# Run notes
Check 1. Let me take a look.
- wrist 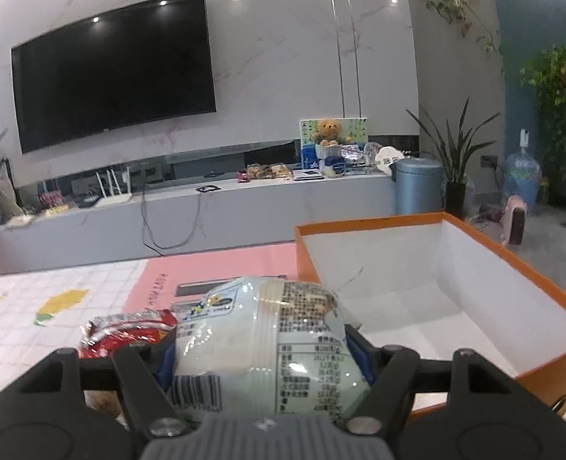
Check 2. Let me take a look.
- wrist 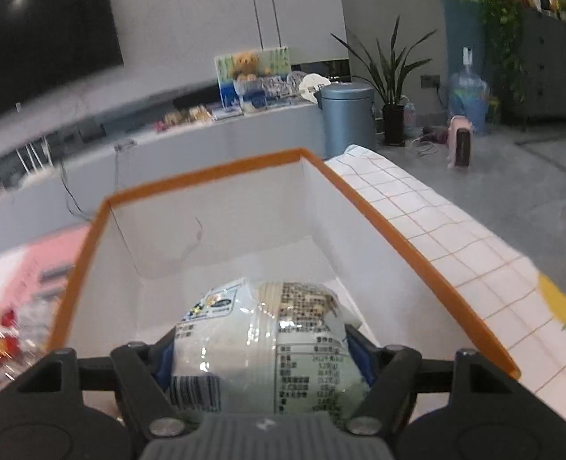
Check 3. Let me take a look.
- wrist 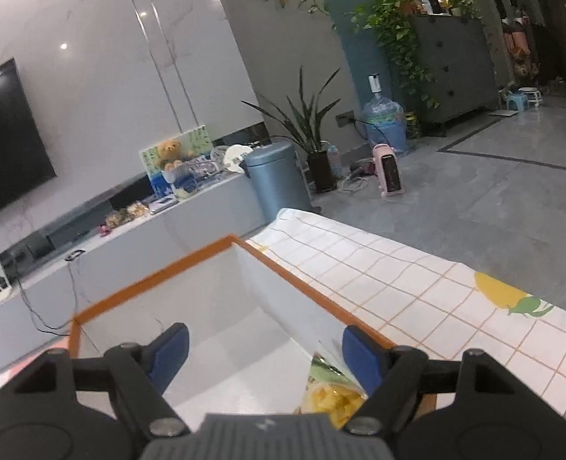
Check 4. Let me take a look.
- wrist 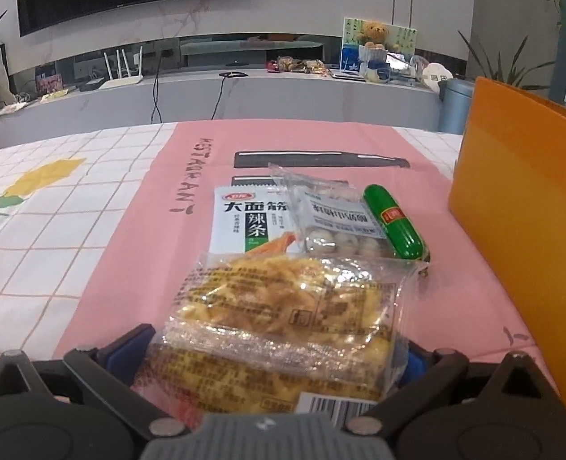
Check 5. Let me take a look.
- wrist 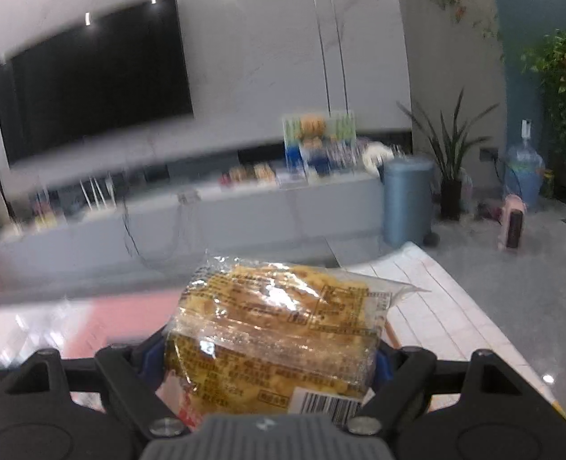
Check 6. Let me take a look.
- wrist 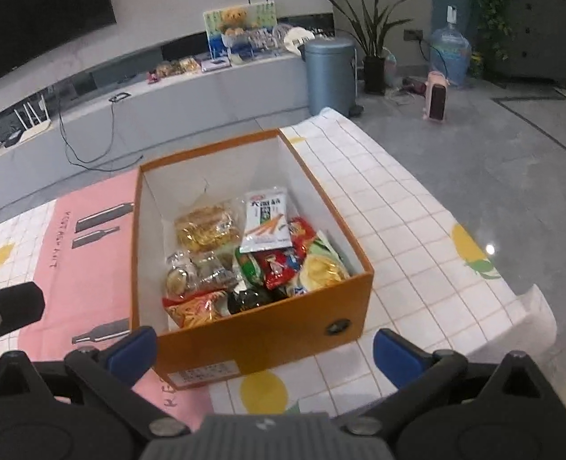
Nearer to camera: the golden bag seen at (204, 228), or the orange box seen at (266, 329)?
The orange box.
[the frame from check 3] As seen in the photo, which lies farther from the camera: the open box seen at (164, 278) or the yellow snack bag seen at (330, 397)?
The open box.
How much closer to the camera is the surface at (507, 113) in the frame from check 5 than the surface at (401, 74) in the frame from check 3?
0.48 metres.
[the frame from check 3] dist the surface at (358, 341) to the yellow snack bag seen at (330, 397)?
0.10 metres.
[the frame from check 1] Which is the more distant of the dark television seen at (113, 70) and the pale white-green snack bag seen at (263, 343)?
The dark television.
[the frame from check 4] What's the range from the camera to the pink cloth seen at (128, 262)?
0.19 metres.
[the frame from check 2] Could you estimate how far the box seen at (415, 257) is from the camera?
0.17 metres.
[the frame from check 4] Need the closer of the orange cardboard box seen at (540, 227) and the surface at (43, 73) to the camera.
The orange cardboard box seen at (540, 227).
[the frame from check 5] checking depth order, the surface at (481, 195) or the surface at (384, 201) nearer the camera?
The surface at (384, 201).
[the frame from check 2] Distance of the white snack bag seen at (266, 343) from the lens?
0.08 metres.
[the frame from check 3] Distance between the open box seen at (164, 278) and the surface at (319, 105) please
1.95 metres.
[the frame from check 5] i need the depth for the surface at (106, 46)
1.33 metres.
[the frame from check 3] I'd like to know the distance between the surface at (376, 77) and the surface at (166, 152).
1.43 metres.
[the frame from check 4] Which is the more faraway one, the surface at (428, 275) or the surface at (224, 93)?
The surface at (224, 93).
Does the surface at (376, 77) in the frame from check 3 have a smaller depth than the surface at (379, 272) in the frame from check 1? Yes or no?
No.
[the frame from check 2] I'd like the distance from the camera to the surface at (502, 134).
1.85 metres.
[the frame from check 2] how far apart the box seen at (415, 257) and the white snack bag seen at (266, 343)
0.12 metres.
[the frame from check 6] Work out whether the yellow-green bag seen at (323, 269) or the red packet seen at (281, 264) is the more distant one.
The red packet.
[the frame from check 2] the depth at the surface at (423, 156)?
1.59 metres.
